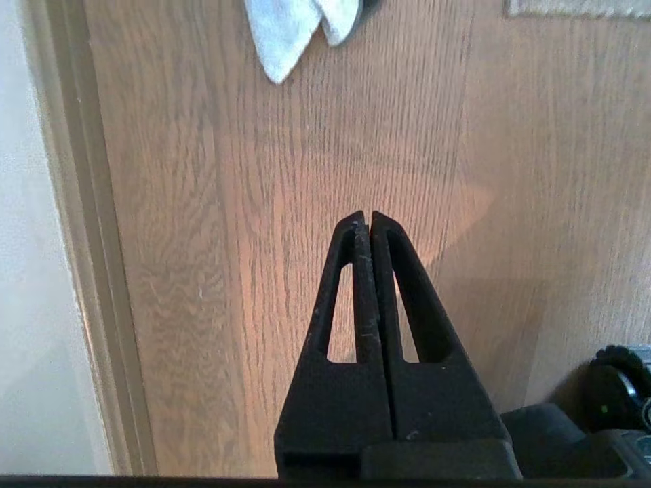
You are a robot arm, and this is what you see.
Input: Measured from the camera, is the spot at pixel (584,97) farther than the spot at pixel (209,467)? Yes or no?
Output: No.
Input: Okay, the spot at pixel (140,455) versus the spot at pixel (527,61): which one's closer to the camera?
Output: The spot at pixel (527,61) is in front.
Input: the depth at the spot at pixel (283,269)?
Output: About 51.6 cm from the camera.
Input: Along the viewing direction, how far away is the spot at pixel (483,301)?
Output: Close to 52.2 cm.
